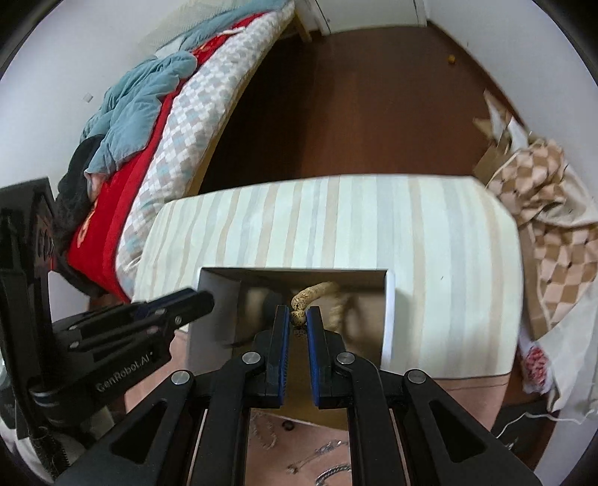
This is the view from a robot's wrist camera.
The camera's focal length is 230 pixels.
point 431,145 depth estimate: 0.693 m
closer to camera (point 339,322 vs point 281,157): point 339,322
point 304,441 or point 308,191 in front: point 304,441
